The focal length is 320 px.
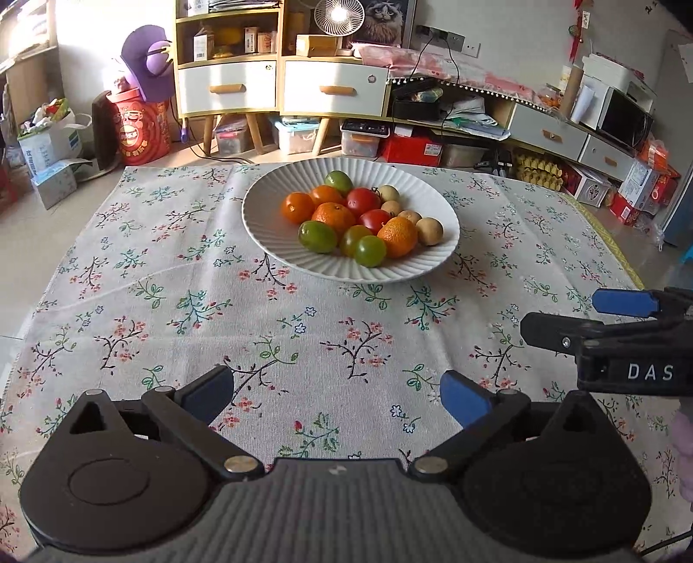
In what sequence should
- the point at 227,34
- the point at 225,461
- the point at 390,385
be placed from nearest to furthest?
the point at 225,461 < the point at 390,385 < the point at 227,34

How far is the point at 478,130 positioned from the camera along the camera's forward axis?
41.70 inches

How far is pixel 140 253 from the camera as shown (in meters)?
0.29

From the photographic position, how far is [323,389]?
8.72 inches

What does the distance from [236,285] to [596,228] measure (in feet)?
1.94

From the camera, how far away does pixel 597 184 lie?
3.967 ft

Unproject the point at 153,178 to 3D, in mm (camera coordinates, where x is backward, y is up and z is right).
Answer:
(-399, 174, -271)

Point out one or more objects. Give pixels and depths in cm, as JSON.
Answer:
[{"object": "flowered cloth", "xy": [173, 303], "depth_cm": 25.7}, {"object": "mandarin", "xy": [333, 217], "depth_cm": 28.8}, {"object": "white ribbed plate", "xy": [269, 229], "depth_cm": 28.0}]

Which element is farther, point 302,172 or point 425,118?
point 425,118

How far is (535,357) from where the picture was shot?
9.64 inches

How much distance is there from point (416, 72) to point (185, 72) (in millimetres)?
824

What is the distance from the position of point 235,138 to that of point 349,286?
1116 mm

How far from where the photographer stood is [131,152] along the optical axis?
1052 millimetres

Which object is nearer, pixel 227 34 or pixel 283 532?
pixel 283 532

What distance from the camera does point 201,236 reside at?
31.3cm

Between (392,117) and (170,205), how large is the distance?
3.269ft

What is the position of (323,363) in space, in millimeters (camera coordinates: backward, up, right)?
(-235, -49, -10)

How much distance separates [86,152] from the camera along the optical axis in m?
1.04
